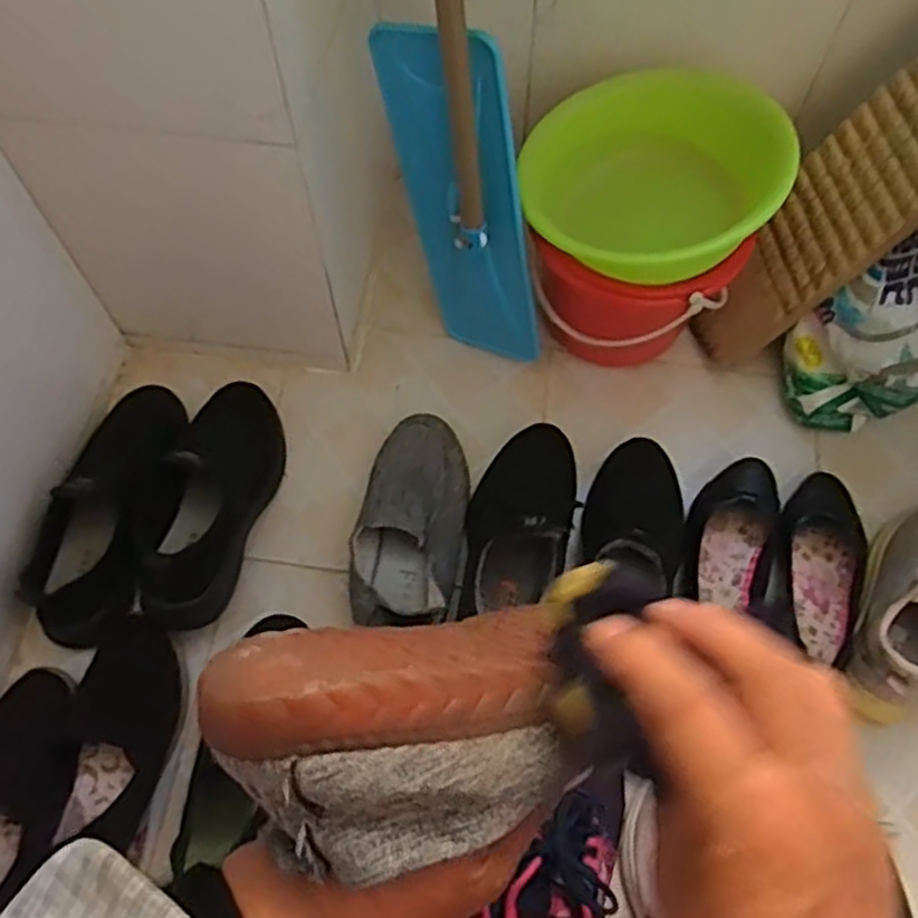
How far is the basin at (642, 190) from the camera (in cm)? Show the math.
Edge pixels: (517, 169), (798, 169)
Actual span ≈ 26.7 cm
Span in the image = 798 − 517 = 281 px
Focal length ≈ 800 px
Distance from the camera = focal length × actual span ÷ span in the image = 800 × 26.7 ÷ 281 = 76.0 cm
